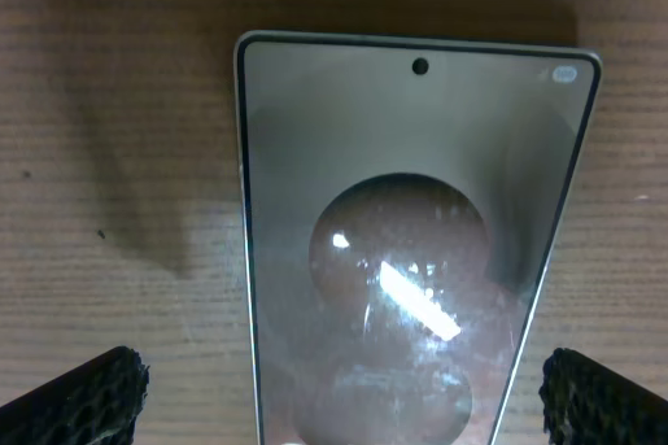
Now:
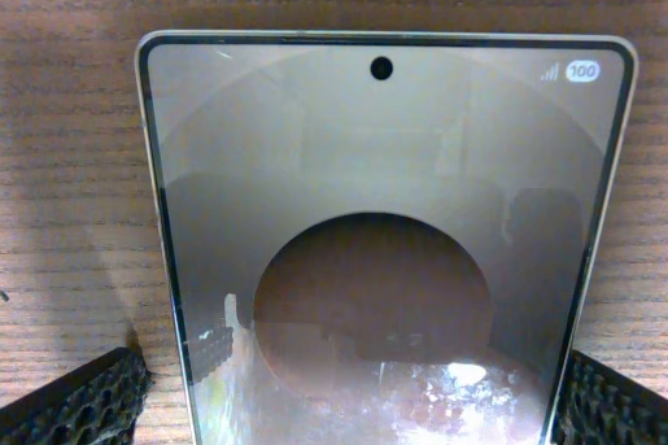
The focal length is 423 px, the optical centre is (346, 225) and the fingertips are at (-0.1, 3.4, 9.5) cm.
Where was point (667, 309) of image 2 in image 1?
[616, 253]
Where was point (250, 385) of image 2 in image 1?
[299, 307]
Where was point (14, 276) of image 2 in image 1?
[111, 219]
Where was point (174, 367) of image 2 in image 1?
[236, 294]
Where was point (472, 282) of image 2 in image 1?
[475, 228]
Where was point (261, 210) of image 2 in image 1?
[318, 172]
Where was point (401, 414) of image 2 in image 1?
[415, 328]
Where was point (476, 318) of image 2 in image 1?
[476, 255]
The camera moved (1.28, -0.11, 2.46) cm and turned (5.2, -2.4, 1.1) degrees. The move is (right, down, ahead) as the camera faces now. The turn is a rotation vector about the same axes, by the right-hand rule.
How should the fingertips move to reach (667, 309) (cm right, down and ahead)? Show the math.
In image 1: (616, 253)
Lens distortion: small
Without the rotation = (616, 253) rotated by (-5.2, 2.4, -1.1) degrees = (645, 288)
Shift in x = 645 - 667 = -22 px
Pixels from centre = 645 - 346 = 299 px
Depth = (focal length * move right - pixels from centre * move ahead) / shift = (423 * 1.28 - 299 * 2.46) / (-22) = (541.44 - 735.54) / (-22) = -194.1 / (-22) = 8.8 cm
Right of the camera = (x - centre x) * depth / focal length = (667 - 346) * 8.8 / 423 = 6.7 cm
Down from the camera = (y - centre y) * depth / focal length = (309 - 225) * 8.8 / 423 = 1.7 cm
Offset = (right, down, depth) - fingertips = (6.7, 1.7, 8.8) - (-0.1, 3.4, 9.5) = (6.8, -1.7, -0.7) cm
Would closing now pinch that exact spot? no
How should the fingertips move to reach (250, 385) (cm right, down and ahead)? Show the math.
In image 1: (299, 307)
Lens distortion: small
Without the rotation = (299, 307) rotated by (-5.2, 2.4, -1.1) degrees = (318, 348)
Shift in x = 318 - 250 = 68 px
Pixels from centre = 318 - 346 = -28 px
Depth = (focal length * move right - pixels from centre * move ahead) / shift = (423 * 1.28 - (-28) * 2.46) / 68 = (541.44 - (-68.88)) / 68 = 610.32 / 68 = 9.0 cm
Right of the camera = (x - centre x) * depth / focal length = (250 - 346) * 9.0 / 423 = -2.0 cm
Down from the camera = (y - centre y) * depth / focal length = (385 - 225) * 9.0 / 423 = 3.4 cm
Offset = (right, down, depth) - fingertips = (-2.0, 3.4, 9.0) - (-0.1, 3.4, 9.5) = (-1.9, 0.0, -0.5) cm
Would closing now pinch that exact spot? yes
